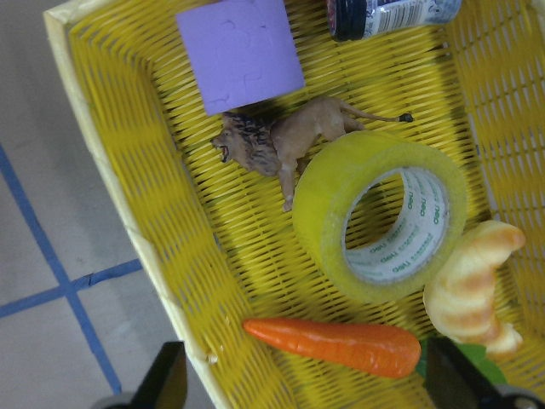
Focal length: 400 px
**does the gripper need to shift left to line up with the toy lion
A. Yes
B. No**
A.

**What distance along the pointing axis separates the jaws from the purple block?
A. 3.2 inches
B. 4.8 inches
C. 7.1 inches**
A.

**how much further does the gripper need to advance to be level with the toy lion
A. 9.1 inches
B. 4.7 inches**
B.

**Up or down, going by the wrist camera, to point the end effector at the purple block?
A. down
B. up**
B.

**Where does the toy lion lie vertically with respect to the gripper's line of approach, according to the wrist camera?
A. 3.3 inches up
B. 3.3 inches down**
A.

